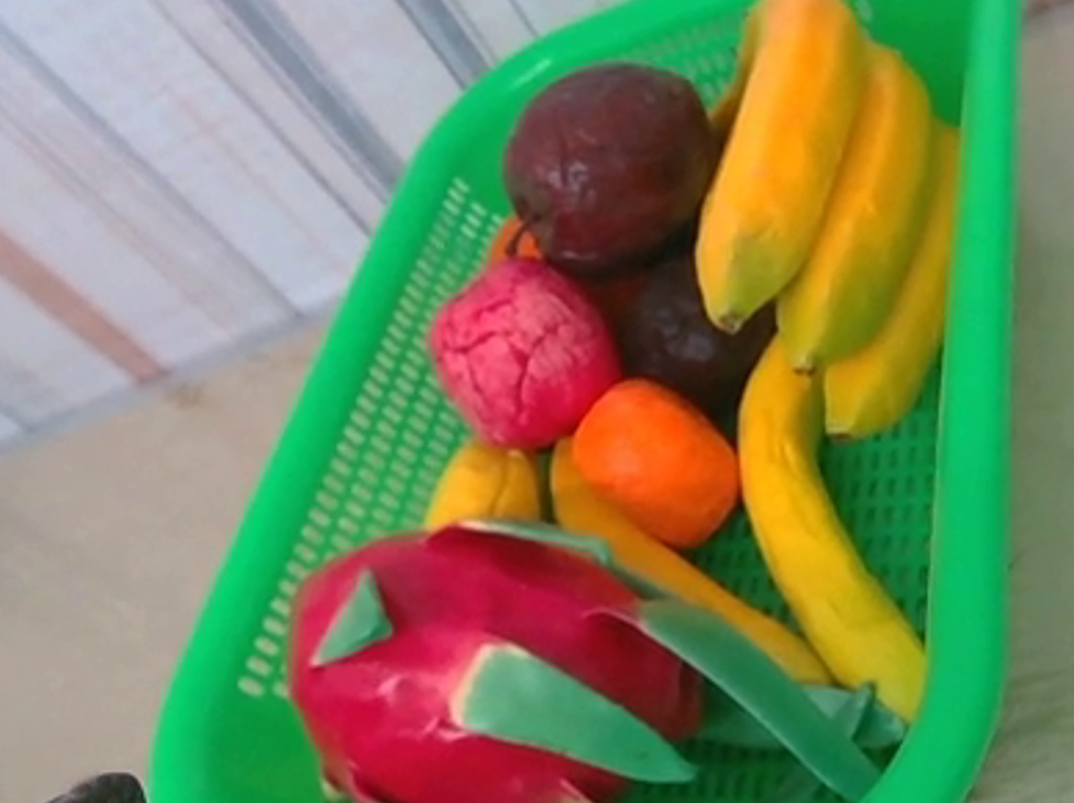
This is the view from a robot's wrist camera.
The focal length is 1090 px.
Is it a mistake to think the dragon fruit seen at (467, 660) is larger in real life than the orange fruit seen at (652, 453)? no
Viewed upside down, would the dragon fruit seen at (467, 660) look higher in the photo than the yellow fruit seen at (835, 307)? yes
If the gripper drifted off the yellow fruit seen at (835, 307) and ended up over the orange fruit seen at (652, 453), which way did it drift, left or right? left
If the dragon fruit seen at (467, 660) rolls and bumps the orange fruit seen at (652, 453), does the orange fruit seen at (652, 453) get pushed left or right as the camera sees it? right
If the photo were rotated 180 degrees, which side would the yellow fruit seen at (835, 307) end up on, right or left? left
